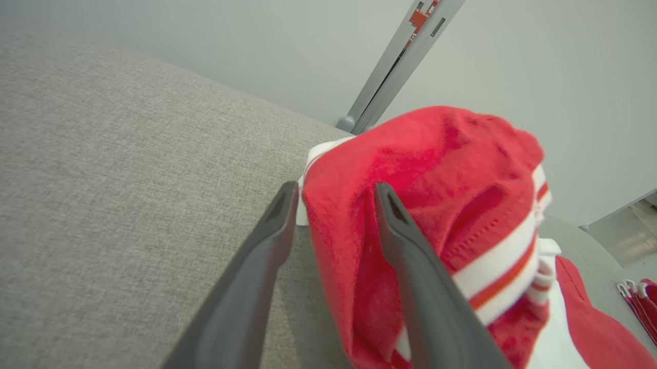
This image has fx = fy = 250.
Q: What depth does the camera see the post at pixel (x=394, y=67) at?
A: 51.6cm
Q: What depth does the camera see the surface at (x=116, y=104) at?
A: 17.3cm
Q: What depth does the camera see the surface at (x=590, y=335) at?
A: 18.3cm
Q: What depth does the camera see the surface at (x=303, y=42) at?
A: 47.8cm
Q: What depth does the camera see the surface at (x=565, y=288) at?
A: 21.6cm
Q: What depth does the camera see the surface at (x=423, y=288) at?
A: 6.4cm
